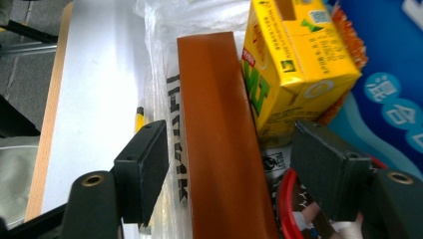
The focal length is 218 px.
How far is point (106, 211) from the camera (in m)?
0.051
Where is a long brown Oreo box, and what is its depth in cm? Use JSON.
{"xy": [220, 140], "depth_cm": 14.4}
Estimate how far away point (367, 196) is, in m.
0.063
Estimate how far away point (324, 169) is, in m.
0.073
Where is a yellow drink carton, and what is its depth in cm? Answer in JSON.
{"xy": [293, 55], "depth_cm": 10.7}
